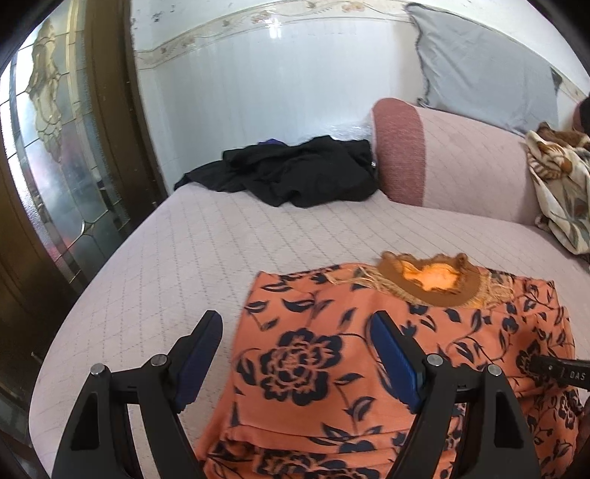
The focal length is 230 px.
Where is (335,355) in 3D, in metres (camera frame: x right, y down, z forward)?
(0.035, 0.101, 0.181)

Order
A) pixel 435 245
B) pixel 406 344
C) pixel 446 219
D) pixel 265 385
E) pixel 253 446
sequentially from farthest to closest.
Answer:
1. pixel 446 219
2. pixel 435 245
3. pixel 265 385
4. pixel 253 446
5. pixel 406 344

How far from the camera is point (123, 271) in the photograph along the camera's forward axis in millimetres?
318

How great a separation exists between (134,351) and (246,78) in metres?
0.853

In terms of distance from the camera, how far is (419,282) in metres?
0.265

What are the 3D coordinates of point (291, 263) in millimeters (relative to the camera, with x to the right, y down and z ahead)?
(-5, 32, 310)

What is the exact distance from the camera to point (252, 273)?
29.9cm

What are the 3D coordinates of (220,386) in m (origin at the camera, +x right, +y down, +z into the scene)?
(-0.072, 0.140, 0.180)

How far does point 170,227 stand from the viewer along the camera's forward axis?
41.4 centimetres

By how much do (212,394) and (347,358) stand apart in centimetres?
13.4

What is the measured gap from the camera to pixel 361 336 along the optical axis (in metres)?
0.192

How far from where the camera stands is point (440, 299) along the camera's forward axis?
241 mm

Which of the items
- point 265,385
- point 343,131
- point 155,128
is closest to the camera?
point 265,385

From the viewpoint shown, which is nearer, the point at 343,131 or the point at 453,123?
the point at 453,123

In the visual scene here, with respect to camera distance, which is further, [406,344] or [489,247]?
[489,247]

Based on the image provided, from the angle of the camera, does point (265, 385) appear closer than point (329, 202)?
Yes

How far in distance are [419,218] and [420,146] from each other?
17.3cm

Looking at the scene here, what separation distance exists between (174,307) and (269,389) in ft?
0.537

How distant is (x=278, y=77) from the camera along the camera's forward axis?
64.8cm

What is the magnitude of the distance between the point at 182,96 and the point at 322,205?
2.634 feet

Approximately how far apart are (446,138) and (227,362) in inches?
23.00

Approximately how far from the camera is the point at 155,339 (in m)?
0.215

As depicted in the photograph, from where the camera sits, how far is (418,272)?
28.0cm
